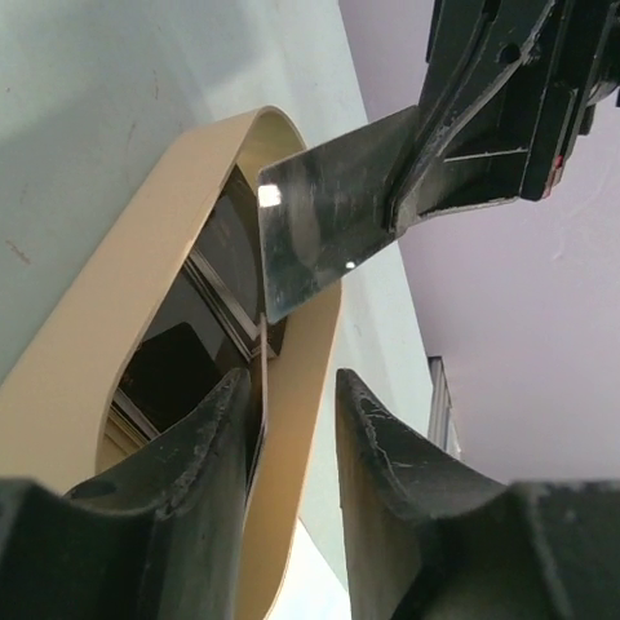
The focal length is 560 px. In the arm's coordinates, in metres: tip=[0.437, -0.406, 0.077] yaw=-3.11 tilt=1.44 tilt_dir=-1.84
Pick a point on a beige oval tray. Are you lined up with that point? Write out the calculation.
Beige oval tray: pixel (45, 442)
Where the gripper would land if it went straight down: (142, 395)
Offset right in the picture ≈ -0.047 m
Offset up in the picture ≈ -0.021 m
Picture right, in the arm's axes = (cos(yaw), sin(yaw)) = (cos(-3.11), sin(-3.11)) = (-1.000, -0.032)
Picture up, in the arm's axes = (-sin(yaw), cos(yaw)) = (0.032, -1.000)
Move = offset right × picture right + offset up × picture up = -0.047 × (-1.000, -0.032) + (-0.021) × (0.032, -1.000) = (0.046, 0.023) m
Target = tip + move = (0.437, -0.406) + (0.046, 0.023) = (0.483, -0.383) m
Distance to move = √(0.046² + 0.023²) = 0.051 m
Lined up (within 0.02 m)? 0.051 ≥ 0.02, so no
